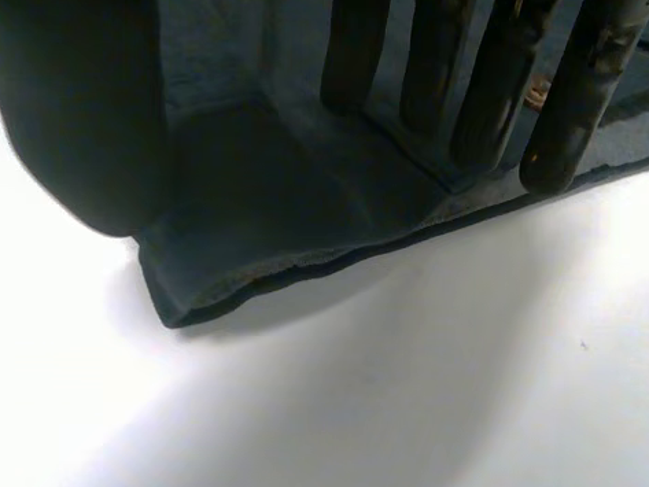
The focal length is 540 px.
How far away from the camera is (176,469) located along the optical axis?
112mm

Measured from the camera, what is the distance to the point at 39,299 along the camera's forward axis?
0.432 ft

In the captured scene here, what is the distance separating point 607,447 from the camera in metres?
0.128

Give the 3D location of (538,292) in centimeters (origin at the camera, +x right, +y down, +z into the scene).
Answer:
(6.3, 1.5, 15.6)

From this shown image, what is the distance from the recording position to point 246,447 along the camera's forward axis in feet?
0.384

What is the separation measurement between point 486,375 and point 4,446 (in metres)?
0.107

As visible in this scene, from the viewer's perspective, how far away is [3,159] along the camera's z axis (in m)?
0.159

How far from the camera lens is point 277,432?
120 millimetres

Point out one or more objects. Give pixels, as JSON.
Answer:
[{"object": "flat shorts", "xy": [284, 200]}]

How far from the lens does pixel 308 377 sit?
128 millimetres

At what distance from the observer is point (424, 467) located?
0.390 ft

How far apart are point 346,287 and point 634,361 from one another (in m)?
0.083

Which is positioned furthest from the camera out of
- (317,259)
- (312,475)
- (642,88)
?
(642,88)

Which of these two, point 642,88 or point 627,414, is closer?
point 627,414

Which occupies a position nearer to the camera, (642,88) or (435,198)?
(435,198)

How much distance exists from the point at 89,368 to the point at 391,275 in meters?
0.078

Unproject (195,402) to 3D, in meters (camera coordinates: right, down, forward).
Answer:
(-0.028, 0.035, 0.121)
